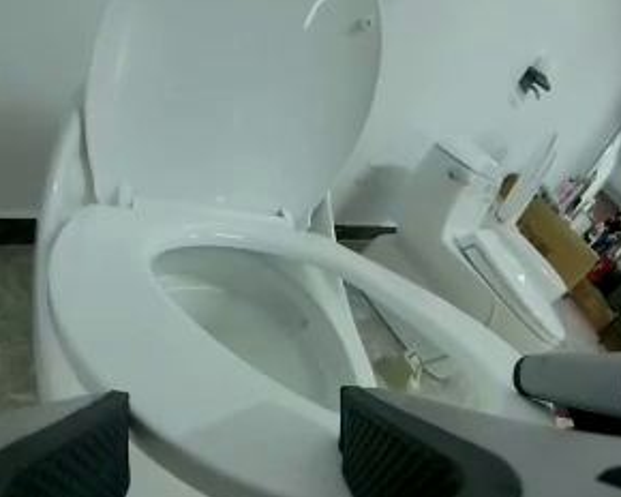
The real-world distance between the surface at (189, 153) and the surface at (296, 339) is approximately thirty-one centimetres.
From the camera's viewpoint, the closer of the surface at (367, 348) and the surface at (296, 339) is the surface at (296, 339).
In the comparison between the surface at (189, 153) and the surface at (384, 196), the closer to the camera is the surface at (189, 153).
